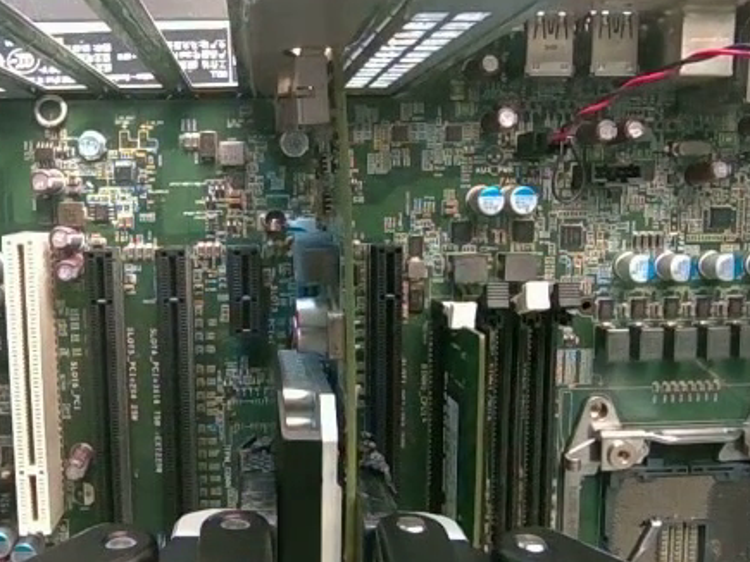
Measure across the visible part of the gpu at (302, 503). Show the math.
Physical size ~ 1.2 cm
Edge pixels: (277, 504), (341, 502)
Size in pixels = sqrt((341 - 277)**2 + (504 - 502)**2) = 64 px
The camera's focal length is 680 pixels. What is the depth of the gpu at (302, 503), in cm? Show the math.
Distance from the camera = focal length * physical size / size in pixels = 680 * 1.2 / 64 = 12.8 cm
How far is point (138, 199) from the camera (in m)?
0.20
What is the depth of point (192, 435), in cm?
20.3
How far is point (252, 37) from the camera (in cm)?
11.7
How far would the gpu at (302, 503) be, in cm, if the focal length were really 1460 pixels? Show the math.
Distance from the camera = focal length * physical size / size in pixels = 1460 * 1.2 / 64 = 27.4 cm
